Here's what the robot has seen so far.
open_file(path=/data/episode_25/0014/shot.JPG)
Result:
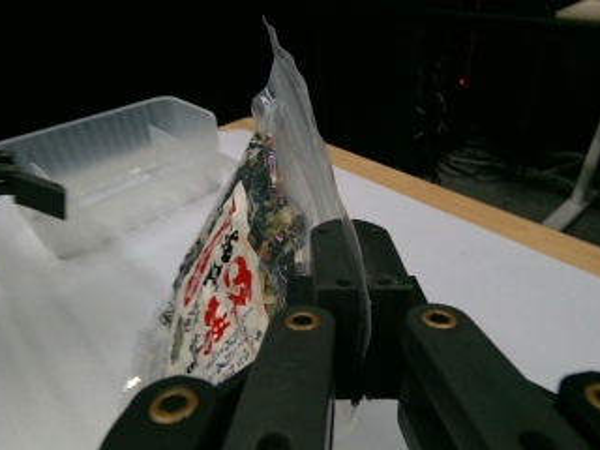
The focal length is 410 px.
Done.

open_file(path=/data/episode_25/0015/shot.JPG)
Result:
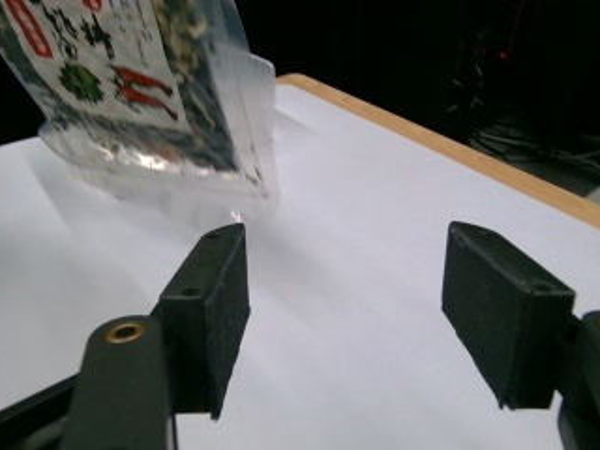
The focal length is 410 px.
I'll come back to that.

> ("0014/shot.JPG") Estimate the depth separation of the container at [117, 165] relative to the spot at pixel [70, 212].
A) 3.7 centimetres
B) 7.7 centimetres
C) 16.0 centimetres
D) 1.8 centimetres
C
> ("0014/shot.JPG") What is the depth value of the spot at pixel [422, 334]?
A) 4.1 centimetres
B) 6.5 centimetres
B
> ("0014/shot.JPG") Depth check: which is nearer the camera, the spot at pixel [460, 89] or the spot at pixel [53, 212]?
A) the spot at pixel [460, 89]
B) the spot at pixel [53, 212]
B
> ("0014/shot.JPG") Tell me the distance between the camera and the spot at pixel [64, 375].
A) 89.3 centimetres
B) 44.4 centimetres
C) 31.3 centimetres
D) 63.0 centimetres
C
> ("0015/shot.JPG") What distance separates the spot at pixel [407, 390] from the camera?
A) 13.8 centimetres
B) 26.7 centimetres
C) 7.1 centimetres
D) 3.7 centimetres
B
